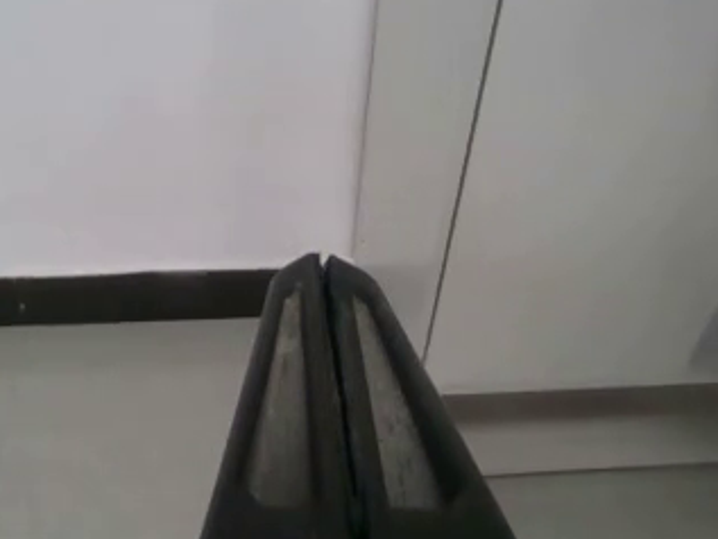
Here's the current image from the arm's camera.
- How far away does the cabinet seen at column 628, row 121 sit from the point where this was shot?
- About 502 mm.
- In terms of depth, which comes first from the camera: the spot at pixel column 644, row 397 or the spot at pixel column 78, row 64?
- The spot at pixel column 78, row 64.
- Let me check the distance from the cabinet seen at column 628, row 121 to the spot at pixel column 667, row 508.
- About 432 mm.
- What distance separates the spot at pixel column 75, row 383 from the spot at pixel column 644, row 397?
- About 598 mm.
- What's the range from the camera to the spot at pixel column 687, row 401?
- About 822 mm.
- Please tell me the depth of the spot at pixel column 667, row 508 as seen from the camera.
- About 751 mm.
